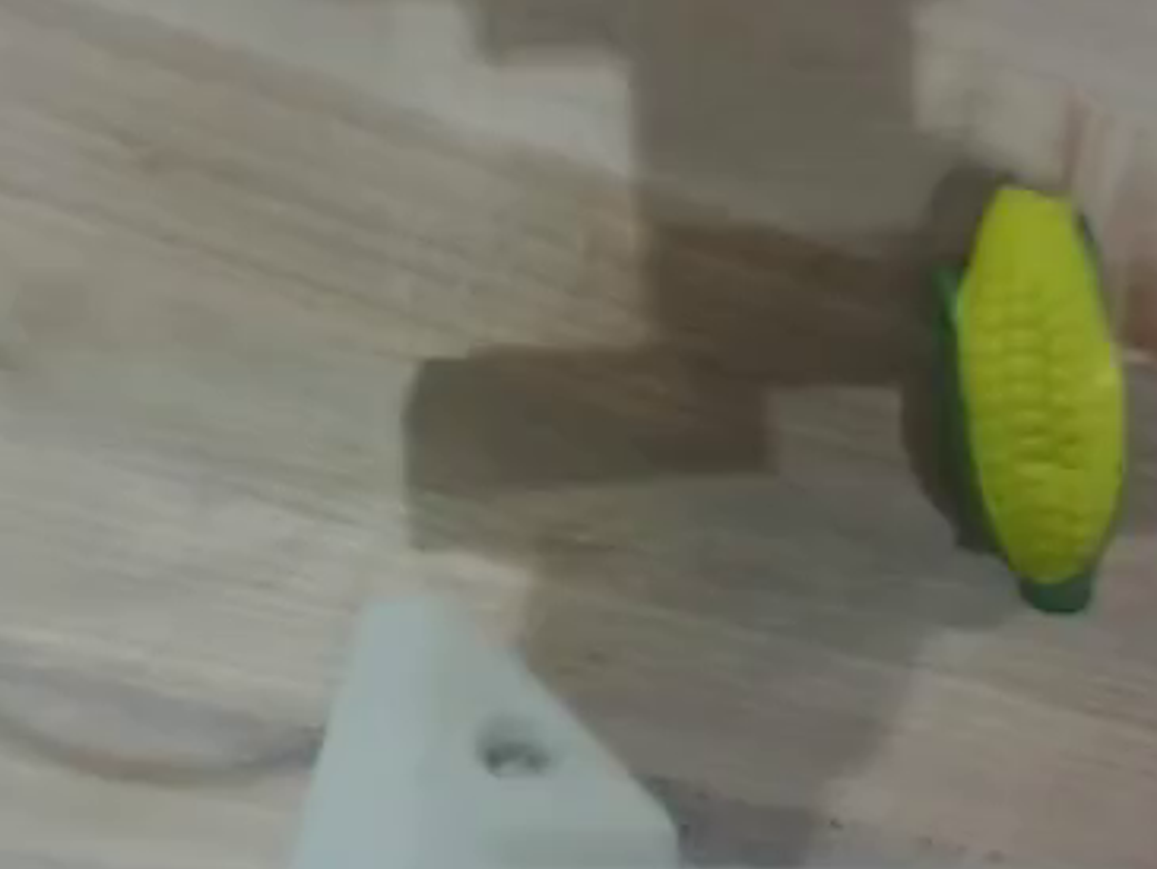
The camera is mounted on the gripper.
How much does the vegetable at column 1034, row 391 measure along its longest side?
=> about 0.093 m
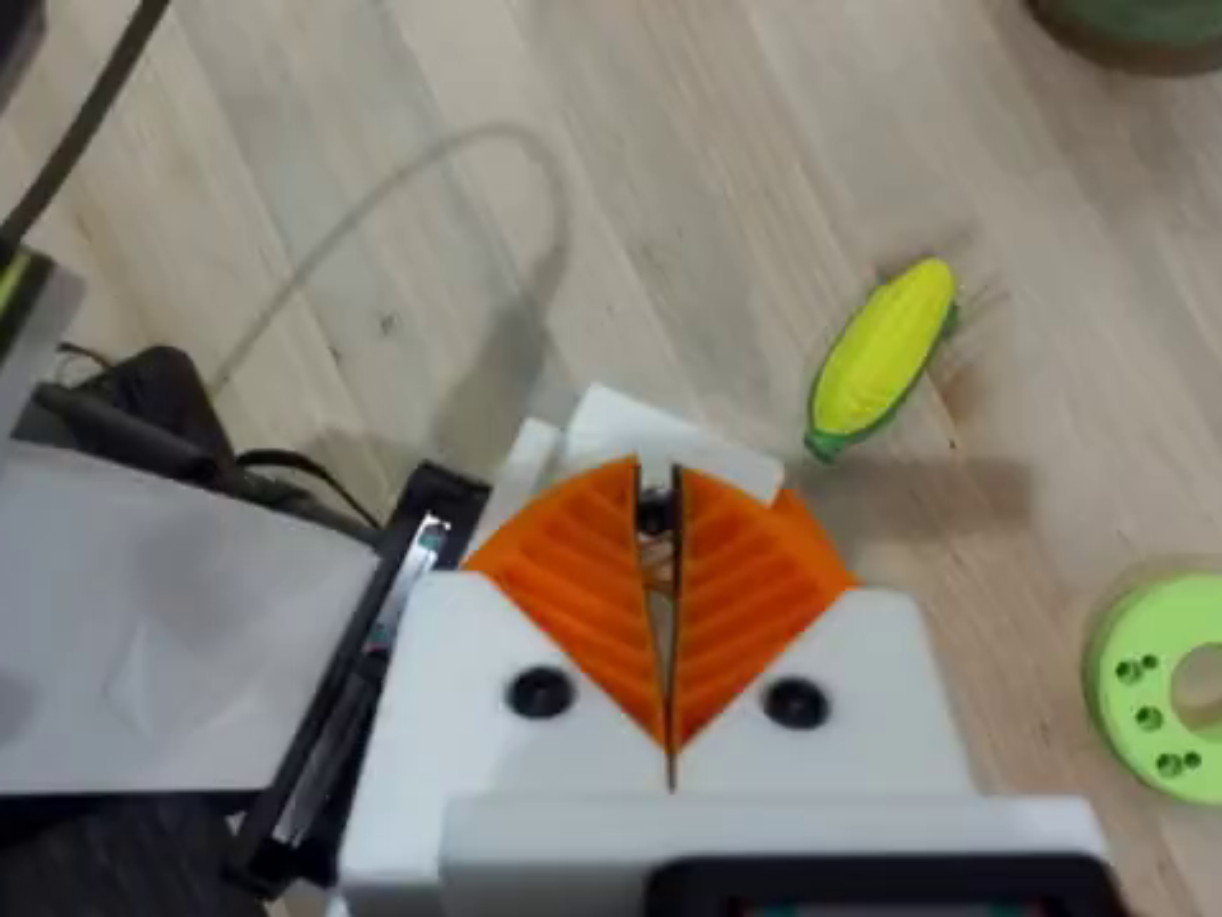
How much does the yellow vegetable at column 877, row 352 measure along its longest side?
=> about 0.095 m
